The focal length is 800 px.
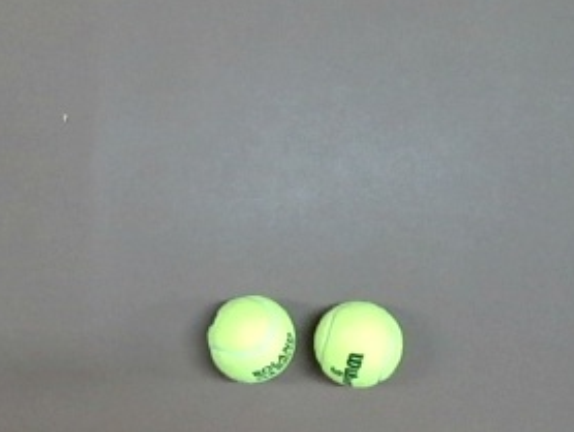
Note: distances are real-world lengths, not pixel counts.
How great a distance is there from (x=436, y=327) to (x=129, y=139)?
0.292m

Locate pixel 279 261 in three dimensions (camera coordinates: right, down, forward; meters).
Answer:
(-0.007, 0.038, 0.651)

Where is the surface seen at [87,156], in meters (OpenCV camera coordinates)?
(-0.159, -0.047, 0.634)

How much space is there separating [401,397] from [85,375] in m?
0.261

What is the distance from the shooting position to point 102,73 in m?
0.637

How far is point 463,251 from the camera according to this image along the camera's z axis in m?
0.669

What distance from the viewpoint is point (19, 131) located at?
62.8 cm

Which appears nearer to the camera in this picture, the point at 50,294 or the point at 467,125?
the point at 50,294

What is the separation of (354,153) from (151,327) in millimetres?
214

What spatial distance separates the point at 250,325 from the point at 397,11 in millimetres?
275

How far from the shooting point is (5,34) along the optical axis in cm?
62.8

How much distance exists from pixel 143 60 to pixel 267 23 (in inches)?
3.99

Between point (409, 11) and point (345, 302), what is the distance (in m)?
0.235

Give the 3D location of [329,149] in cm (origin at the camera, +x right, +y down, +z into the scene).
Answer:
(3.2, -5.1, 65.7)

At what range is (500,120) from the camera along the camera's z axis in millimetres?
675

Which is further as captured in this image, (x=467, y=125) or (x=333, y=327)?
(x=467, y=125)

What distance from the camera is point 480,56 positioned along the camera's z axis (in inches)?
26.52

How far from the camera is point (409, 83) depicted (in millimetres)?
666

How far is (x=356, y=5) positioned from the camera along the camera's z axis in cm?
66.2

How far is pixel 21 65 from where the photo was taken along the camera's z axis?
62.9 centimetres
